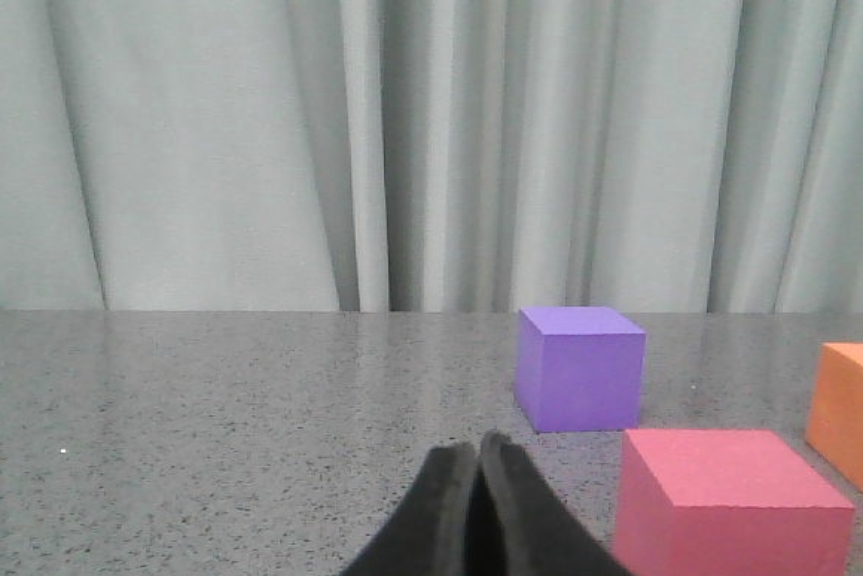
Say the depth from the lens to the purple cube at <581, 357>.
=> Its depth is about 412 mm.
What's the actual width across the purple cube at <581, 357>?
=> Somewhere near 79 mm.
